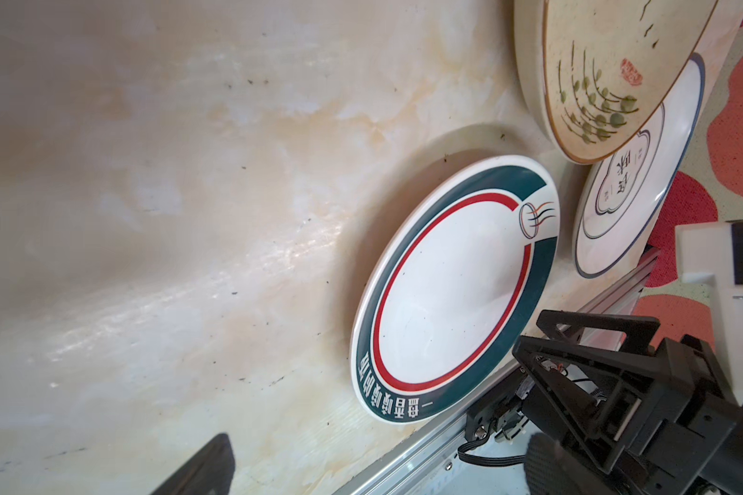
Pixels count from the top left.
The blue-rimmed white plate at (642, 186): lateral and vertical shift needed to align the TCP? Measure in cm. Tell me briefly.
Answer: Roughly 26.8 cm right and 1.2 cm up.
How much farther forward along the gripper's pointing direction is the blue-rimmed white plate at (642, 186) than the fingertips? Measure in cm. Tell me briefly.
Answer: Approx. 25.6 cm.
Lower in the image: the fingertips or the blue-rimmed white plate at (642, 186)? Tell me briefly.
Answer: In the image, the fingertips appear lower than the blue-rimmed white plate at (642, 186).
